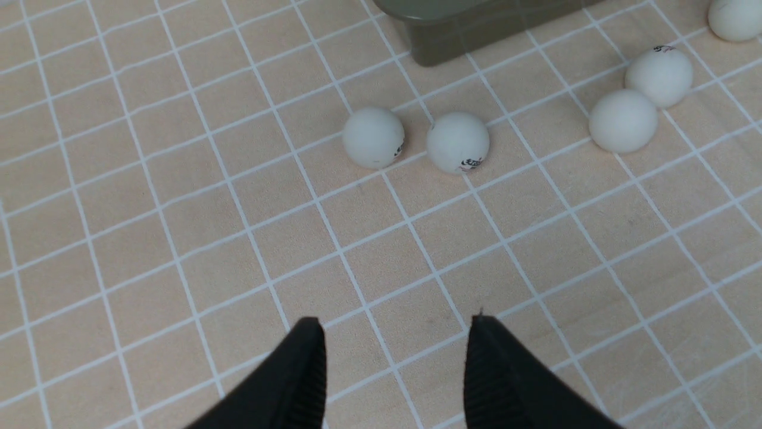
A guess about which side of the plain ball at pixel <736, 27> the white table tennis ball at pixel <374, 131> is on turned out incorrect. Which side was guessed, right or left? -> right
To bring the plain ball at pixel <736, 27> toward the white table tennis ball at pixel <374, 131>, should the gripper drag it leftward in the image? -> yes
